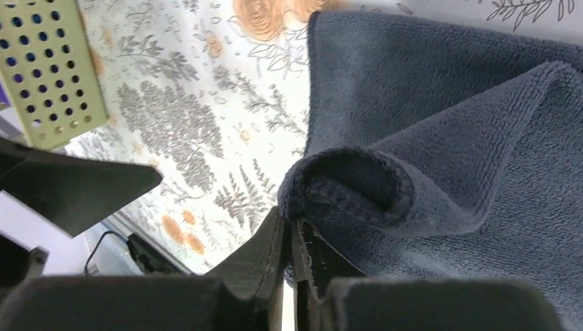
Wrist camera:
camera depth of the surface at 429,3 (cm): 15.8
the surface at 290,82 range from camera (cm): 22.4
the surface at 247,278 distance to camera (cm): 7.5
